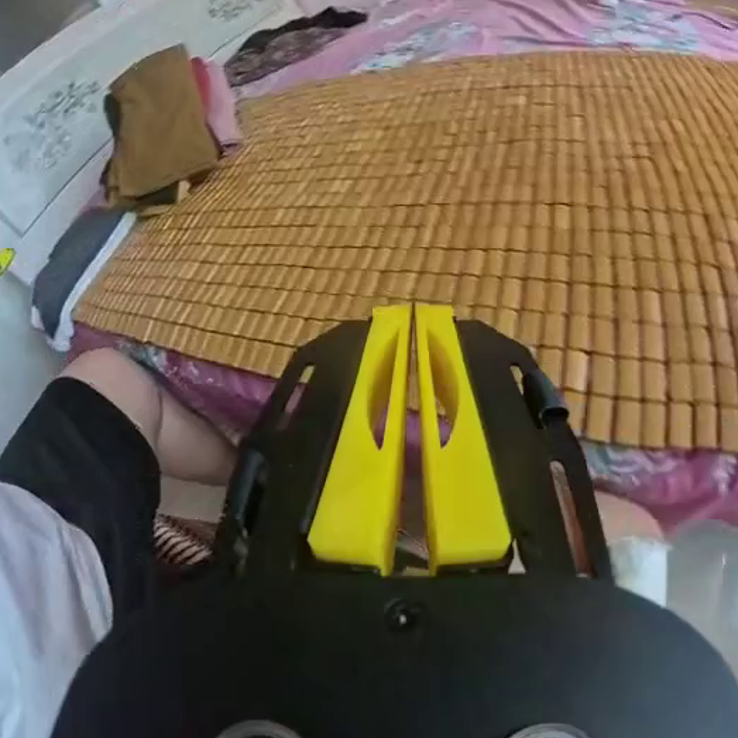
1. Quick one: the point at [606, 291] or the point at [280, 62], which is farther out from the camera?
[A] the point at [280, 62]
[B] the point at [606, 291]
A
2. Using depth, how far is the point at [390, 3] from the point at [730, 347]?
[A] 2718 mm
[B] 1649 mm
B
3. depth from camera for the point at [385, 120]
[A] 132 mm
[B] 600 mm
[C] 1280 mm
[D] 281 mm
B
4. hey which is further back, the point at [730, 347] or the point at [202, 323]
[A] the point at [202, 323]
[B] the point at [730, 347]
A
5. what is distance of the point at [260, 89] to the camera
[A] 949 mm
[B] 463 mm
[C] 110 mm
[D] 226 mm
A
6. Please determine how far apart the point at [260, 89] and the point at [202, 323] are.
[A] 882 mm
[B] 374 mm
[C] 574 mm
A
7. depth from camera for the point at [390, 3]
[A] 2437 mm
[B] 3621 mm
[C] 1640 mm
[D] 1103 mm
D
